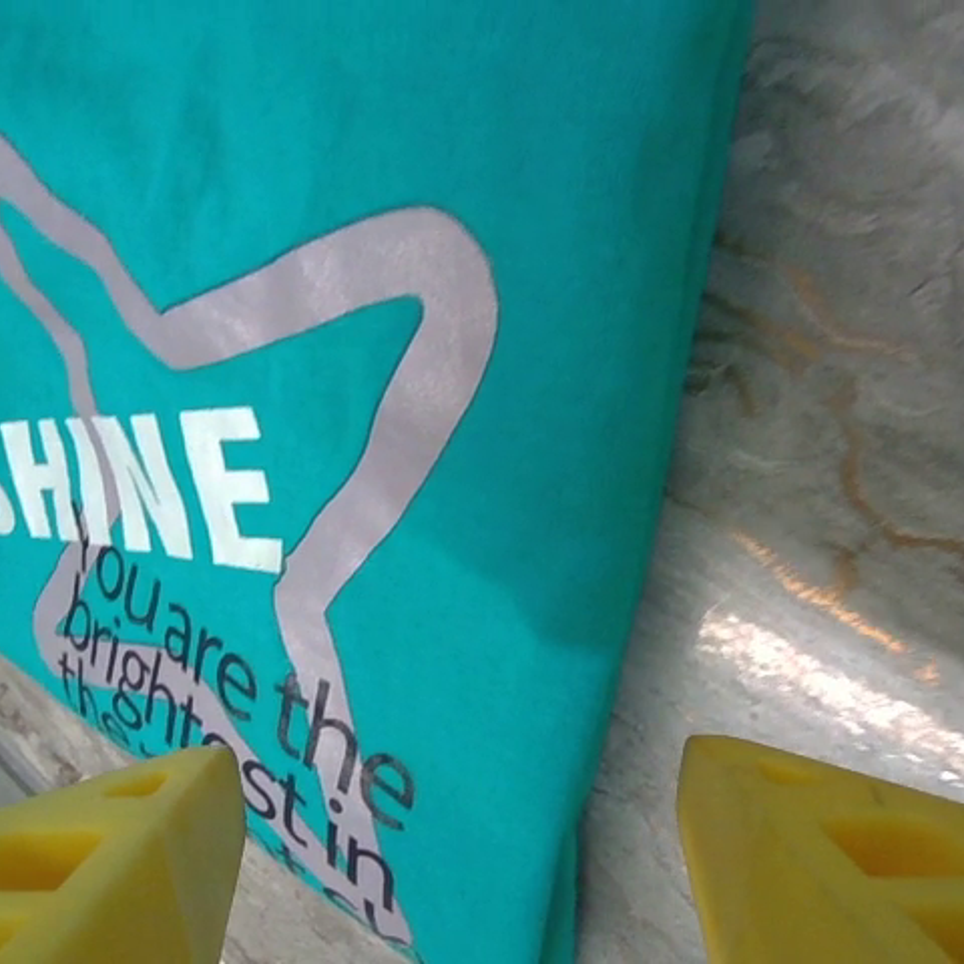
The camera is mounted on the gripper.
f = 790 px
<question>What's the left-right, up-down, front-back correction to get the jaws on the teal cloth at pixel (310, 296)? Measure in m. Round it. Number only. Count right and up and forward as positive.</question>
<answer>[-0.02, 0.04, 0.06]</answer>
